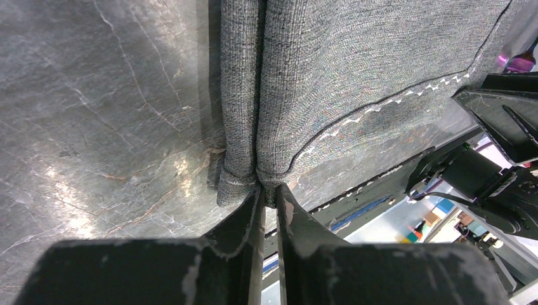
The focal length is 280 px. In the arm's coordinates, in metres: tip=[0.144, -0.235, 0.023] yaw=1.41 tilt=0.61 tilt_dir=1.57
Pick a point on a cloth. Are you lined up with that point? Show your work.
Cloth: pixel (368, 61)
Going straight down, the gripper lands at: (253, 169)
Error right in the image ≈ 0.075 m
Error up in the image ≈ 0.047 m
Image right, in the arm's axes = (cos(yaw), sin(yaw)) = (cos(1.41), sin(1.41)) = (0.160, 0.987)
Image up, in the arm's axes = (-sin(yaw), cos(yaw)) = (-0.987, 0.160)
Move = error right · image right + error up · image up = 0.075 · (0.160, 0.987) + 0.047 · (-0.987, 0.160) = (-0.034, 0.082) m
New position = tip + move = (0.144, -0.235) + (-0.034, 0.082) = (0.110, -0.153) m
Distance to move = √((-0.034)² + 0.082²) = 0.089 m
Lined up (within 0.02 m)? 0.089 ≥ 0.02, so no
